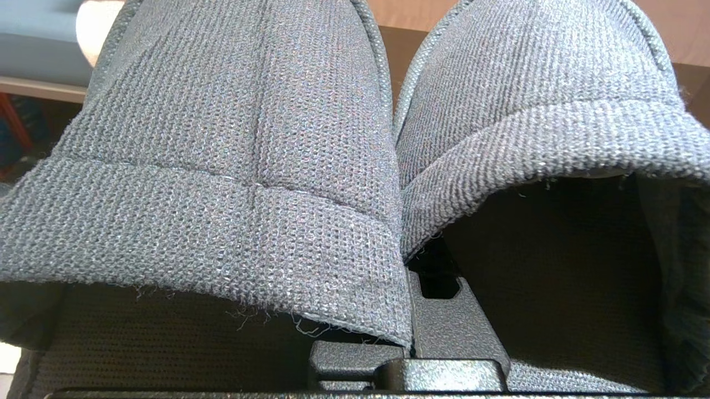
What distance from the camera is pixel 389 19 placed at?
480mm
